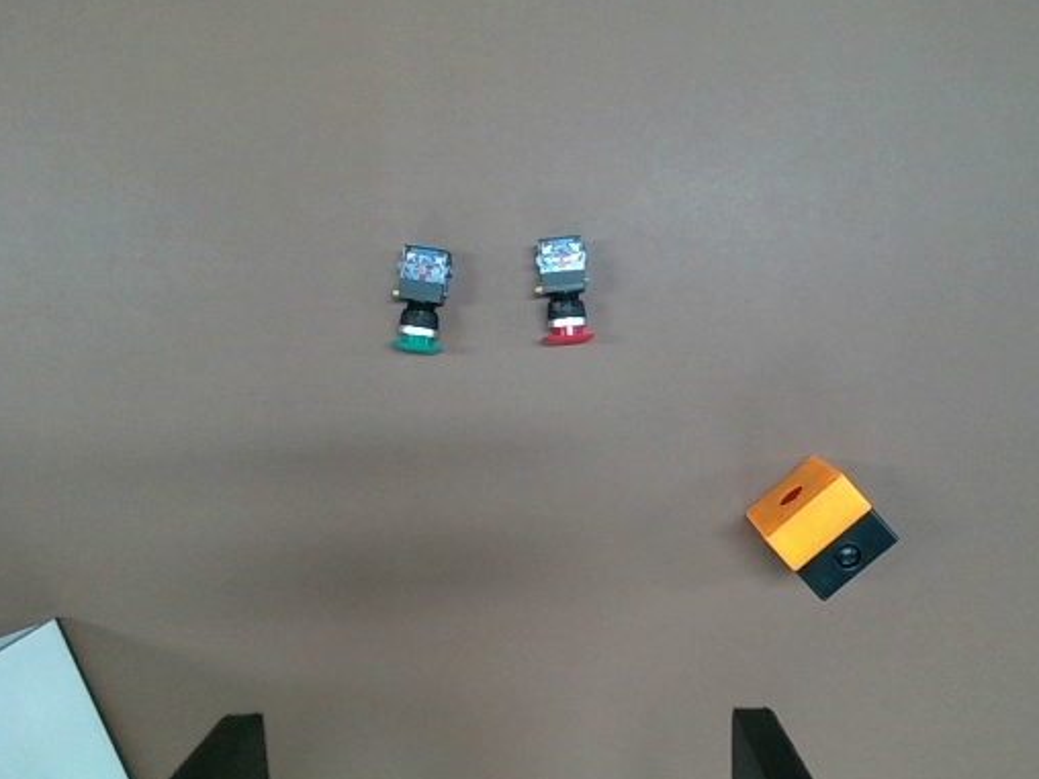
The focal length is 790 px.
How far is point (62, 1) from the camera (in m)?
0.592
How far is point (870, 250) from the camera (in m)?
0.605
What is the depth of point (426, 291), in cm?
59.4
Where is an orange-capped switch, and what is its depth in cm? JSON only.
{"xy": [819, 524], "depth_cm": 56.6}
